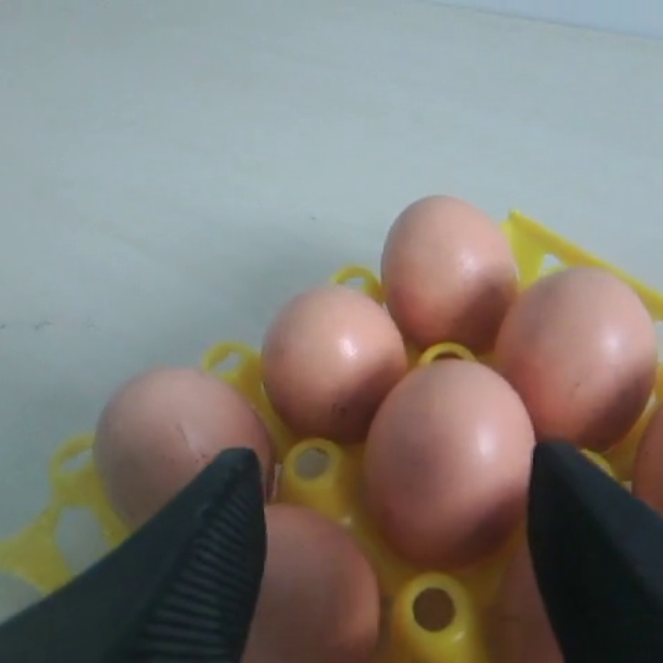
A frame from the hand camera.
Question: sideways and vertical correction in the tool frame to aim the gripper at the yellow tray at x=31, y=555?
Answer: In the gripper's own frame, pointing the fingers straight at the yellow tray at x=31, y=555 calls for a shift of 10.3 centimetres to the left and 6.3 centimetres down.

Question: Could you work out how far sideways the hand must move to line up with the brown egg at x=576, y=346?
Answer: Roughly 4.6 centimetres to the right for the brown egg at x=576, y=346.

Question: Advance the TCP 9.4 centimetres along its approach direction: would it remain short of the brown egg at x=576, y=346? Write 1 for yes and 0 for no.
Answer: 0

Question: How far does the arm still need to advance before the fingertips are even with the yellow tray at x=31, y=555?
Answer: 6.0 centimetres or so.

